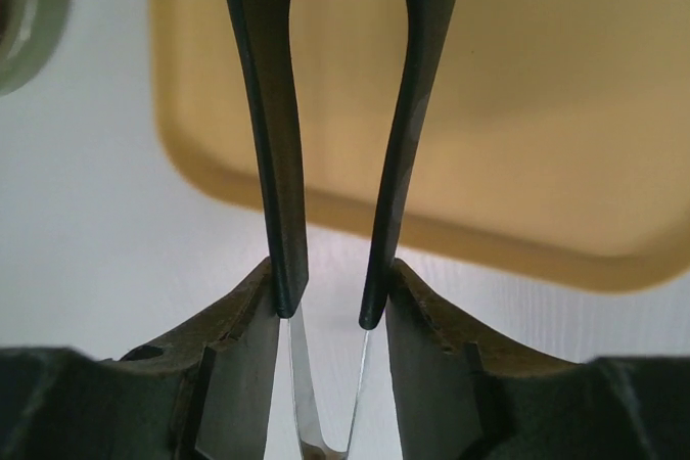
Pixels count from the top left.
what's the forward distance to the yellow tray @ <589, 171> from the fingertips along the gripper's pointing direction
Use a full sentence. Depth-wise, along the approach, the yellow tray @ <589, 171> lies in front of the fingers by 3.6 centimetres.
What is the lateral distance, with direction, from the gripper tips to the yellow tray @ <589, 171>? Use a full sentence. In the left-right direction, the yellow tray @ <589, 171> is displaced from the claw by 9.6 centimetres to the right.
